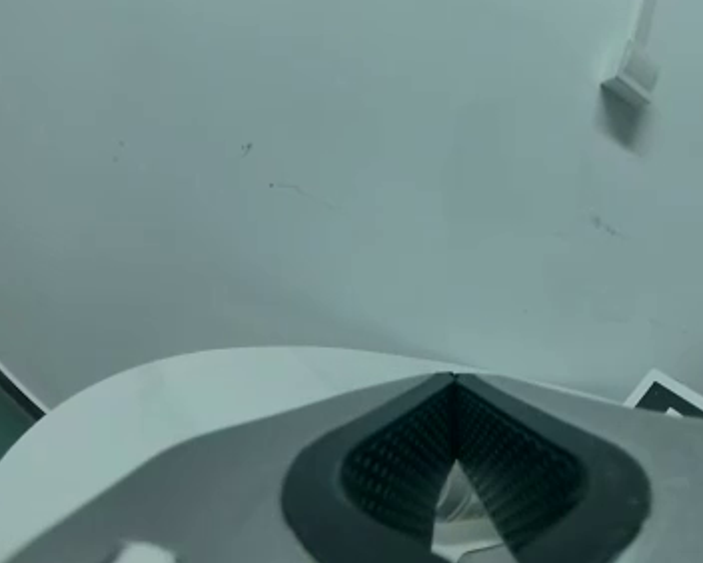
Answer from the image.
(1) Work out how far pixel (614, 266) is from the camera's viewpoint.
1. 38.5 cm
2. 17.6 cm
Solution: 1
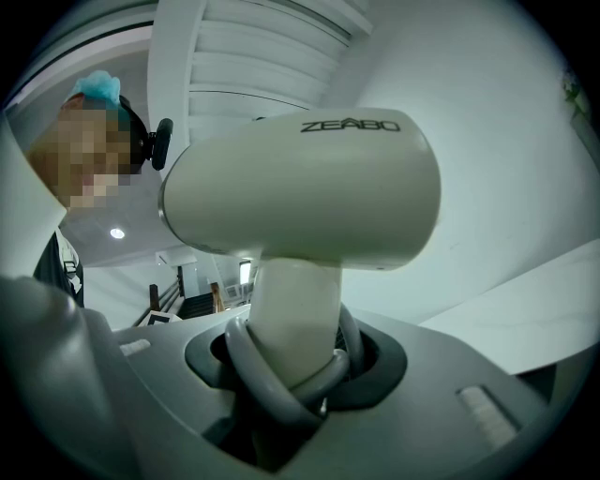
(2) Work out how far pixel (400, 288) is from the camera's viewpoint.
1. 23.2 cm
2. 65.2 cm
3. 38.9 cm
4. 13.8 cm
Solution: 2
